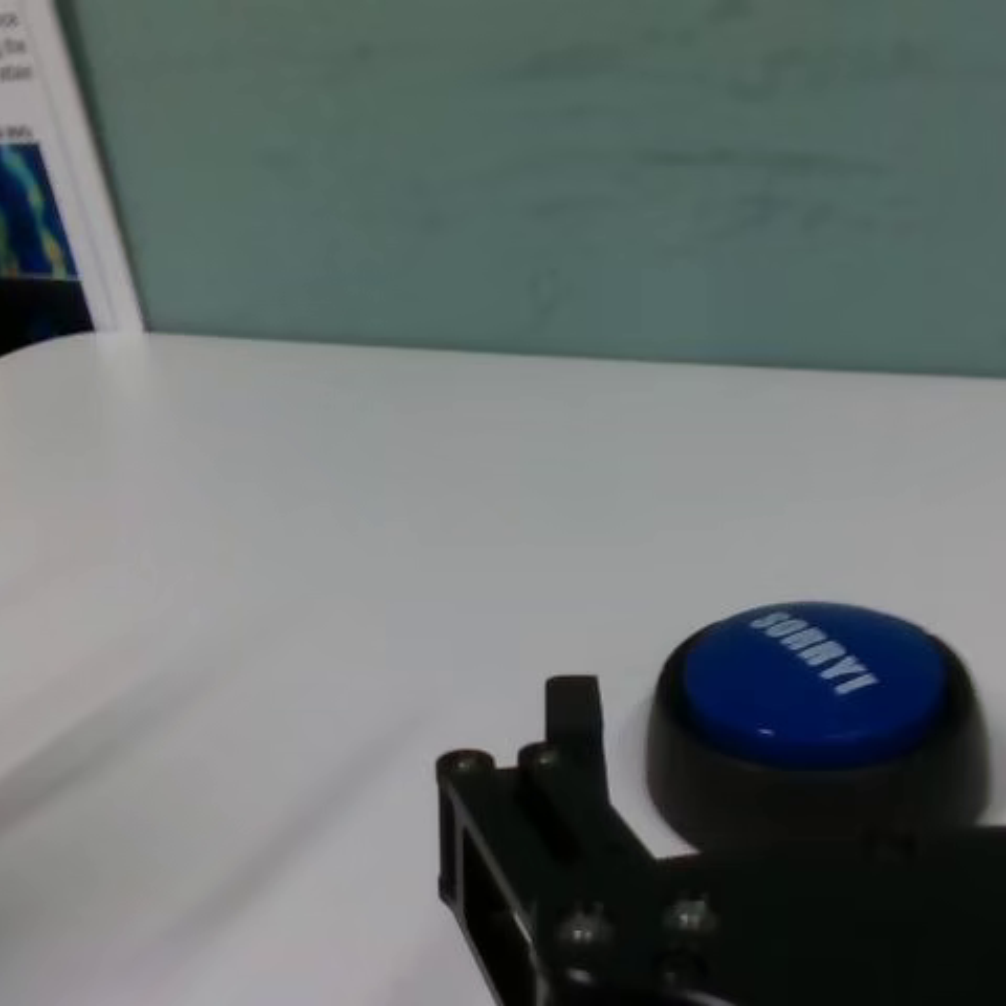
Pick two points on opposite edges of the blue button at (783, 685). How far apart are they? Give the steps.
Physical size ≈ 6.2 cm
Opposite edges: (682, 685), (946, 685)
Size in pixels = 946 − 682 = 264 px
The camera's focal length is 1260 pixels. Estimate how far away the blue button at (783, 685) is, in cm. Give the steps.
Distance = focal length × physical size / size in pixels = 1260 × 6.2 / 264 = 29.6 cm
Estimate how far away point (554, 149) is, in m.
0.635
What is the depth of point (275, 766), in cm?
37.3
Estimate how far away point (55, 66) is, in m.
0.751
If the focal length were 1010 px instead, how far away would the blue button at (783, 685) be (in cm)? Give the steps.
Distance = focal length × physical size / size in pixels = 1010 × 6.2 / 264 = 23.7 cm
